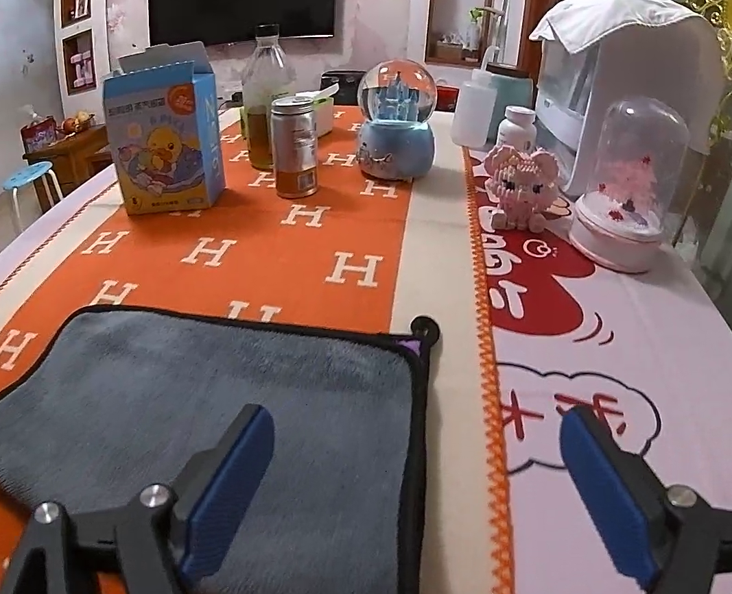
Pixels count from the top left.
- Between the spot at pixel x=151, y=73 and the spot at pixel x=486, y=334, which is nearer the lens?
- The nearer one is the spot at pixel x=486, y=334.
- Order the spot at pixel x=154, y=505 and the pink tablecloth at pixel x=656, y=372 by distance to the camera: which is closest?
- The nearer one is the spot at pixel x=154, y=505.
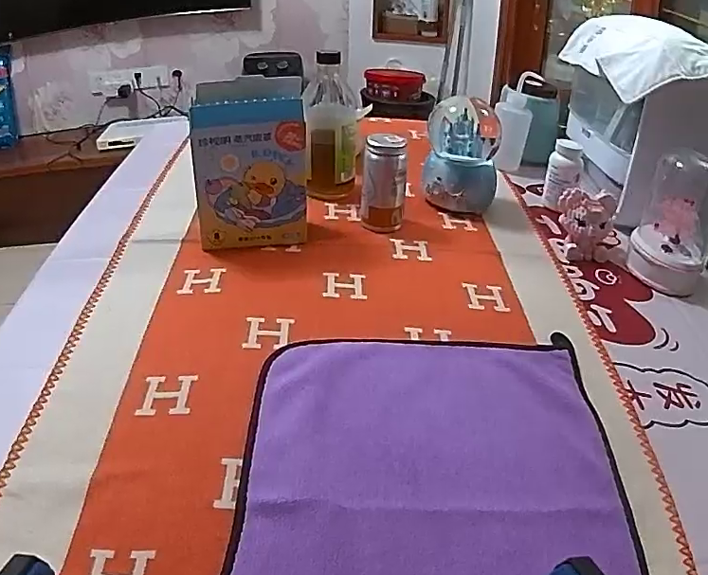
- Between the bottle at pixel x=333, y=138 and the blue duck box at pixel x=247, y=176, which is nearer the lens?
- The nearer one is the blue duck box.
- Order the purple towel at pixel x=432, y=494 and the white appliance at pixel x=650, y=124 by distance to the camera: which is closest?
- The nearer one is the purple towel.
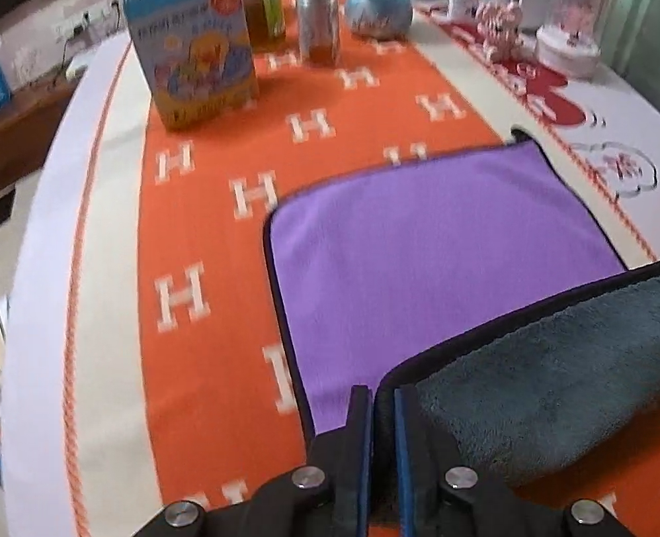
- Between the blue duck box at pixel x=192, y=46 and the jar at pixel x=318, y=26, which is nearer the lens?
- The nearer one is the blue duck box.
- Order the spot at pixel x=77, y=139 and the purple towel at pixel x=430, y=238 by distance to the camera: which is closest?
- The nearer one is the purple towel at pixel x=430, y=238.
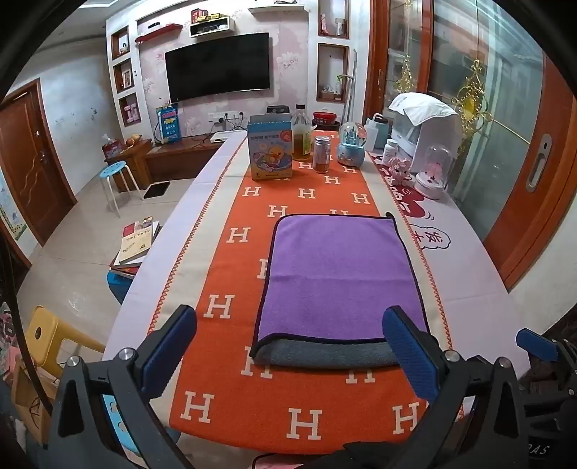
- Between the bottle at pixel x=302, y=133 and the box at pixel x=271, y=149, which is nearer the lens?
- The nearer one is the box.
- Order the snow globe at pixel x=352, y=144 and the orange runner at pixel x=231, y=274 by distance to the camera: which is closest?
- The nearer one is the orange runner.
